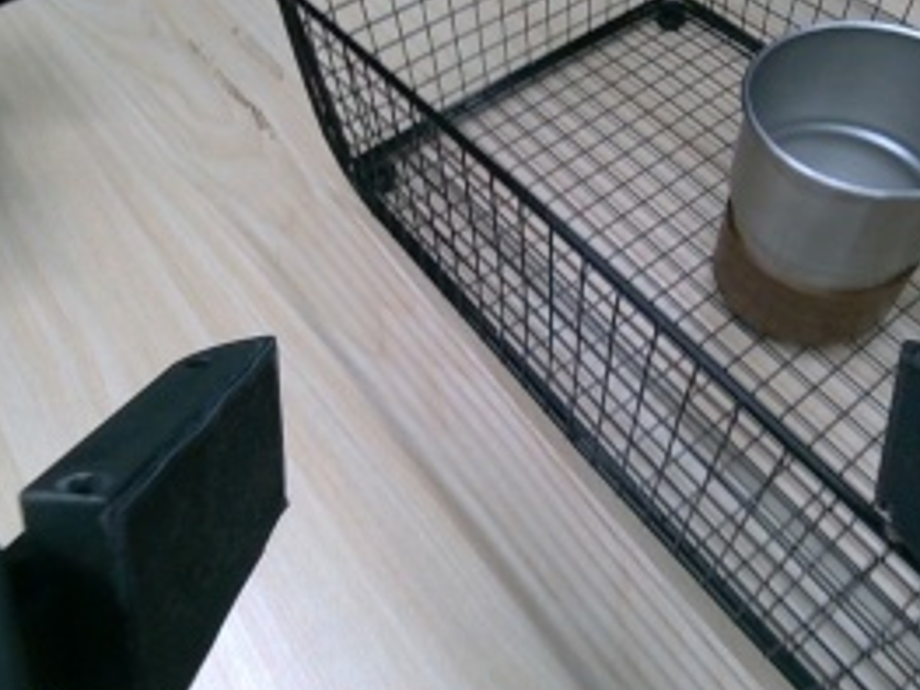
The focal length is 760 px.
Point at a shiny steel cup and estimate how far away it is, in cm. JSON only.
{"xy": [879, 120], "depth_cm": 26.7}
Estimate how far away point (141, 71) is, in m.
0.403
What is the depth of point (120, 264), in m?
0.330
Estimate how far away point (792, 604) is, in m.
0.236
